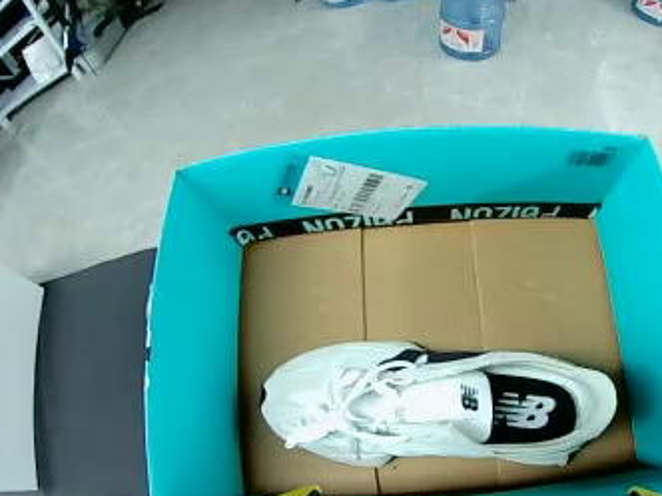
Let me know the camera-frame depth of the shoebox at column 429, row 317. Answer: The shoebox at column 429, row 317 sits about 0.394 m away.
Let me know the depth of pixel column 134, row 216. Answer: Pixel column 134, row 216 sits about 1.678 m away.
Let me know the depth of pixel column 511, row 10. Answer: Pixel column 511, row 10 sits about 1.796 m away.
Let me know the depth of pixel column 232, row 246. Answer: Pixel column 232, row 246 sits about 0.450 m away.
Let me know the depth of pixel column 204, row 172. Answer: Pixel column 204, row 172 sits about 0.359 m away.
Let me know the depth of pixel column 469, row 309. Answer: Pixel column 469, row 309 sits about 0.387 m away.
